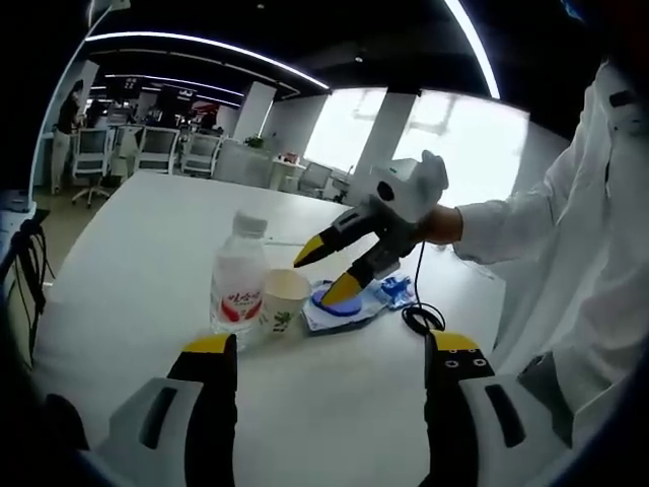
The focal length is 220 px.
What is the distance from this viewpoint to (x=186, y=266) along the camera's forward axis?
325 millimetres

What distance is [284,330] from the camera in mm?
280

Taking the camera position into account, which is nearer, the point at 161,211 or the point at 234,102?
the point at 161,211

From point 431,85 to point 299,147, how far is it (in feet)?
10.896

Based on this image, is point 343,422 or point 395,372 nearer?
point 343,422

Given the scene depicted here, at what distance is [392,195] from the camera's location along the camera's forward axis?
21.4 cm

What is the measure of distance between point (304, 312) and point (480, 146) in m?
2.842

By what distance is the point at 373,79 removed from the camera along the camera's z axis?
314.2 centimetres

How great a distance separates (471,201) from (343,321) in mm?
2525

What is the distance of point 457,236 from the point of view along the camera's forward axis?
0.262 m

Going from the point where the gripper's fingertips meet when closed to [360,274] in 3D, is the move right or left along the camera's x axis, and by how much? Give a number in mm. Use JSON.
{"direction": "right", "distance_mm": 35}

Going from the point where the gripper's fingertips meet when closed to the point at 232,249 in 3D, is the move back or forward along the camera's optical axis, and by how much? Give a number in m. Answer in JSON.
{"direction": "forward", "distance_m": 0.057}

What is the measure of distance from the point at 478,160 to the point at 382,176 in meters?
2.697

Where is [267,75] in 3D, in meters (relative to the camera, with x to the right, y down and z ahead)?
(-1.610, -4.180, 4.017)

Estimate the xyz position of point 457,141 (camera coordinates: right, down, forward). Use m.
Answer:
(1.662, -1.308, 2.222)

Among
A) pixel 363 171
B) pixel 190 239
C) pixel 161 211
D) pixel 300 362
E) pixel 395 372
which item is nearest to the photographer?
pixel 300 362

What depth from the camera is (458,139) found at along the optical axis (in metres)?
2.206

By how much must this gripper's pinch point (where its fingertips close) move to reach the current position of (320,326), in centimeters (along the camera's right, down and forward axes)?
(-1.3, 8.3, 19.5)

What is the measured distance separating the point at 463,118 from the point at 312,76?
3142 millimetres

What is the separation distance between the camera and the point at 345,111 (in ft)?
12.284

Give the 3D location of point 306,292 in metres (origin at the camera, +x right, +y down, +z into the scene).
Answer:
(-0.033, 0.069, 0.280)

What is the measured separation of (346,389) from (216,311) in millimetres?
189

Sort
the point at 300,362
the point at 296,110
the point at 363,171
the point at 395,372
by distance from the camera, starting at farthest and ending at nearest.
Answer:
1. the point at 296,110
2. the point at 363,171
3. the point at 395,372
4. the point at 300,362

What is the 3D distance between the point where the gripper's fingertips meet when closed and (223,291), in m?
0.117

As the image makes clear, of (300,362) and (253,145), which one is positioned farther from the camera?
(253,145)

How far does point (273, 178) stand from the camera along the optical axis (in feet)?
11.651

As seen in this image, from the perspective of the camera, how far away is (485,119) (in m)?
1.884
